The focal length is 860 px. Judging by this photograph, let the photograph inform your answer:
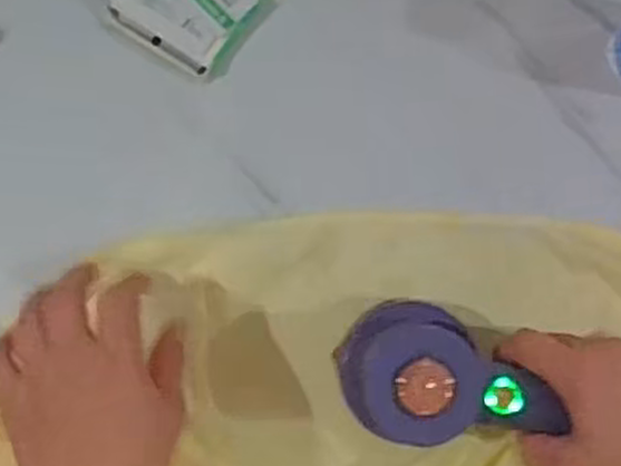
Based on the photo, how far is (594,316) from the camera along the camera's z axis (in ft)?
1.837

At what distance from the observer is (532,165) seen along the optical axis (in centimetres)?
57.6

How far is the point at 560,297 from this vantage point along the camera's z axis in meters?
0.562

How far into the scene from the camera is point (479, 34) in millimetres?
570

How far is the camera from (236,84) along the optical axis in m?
0.564

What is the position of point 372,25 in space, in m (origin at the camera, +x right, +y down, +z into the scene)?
(0.042, -0.138, 0.565)

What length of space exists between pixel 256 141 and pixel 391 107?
9.2cm

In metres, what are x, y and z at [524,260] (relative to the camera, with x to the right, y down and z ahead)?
(0.143, 0.018, 0.568)

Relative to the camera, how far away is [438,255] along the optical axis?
1.876 feet

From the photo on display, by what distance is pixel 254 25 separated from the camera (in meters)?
0.563

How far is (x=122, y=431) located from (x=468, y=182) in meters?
0.271

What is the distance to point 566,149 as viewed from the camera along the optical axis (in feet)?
1.885

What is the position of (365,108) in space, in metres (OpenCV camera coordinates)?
(0.037, -0.083, 0.569)

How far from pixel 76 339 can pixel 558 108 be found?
0.337 meters

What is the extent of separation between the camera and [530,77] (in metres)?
0.569

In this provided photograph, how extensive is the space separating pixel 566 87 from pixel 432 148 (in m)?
0.102

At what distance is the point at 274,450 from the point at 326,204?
0.520 feet
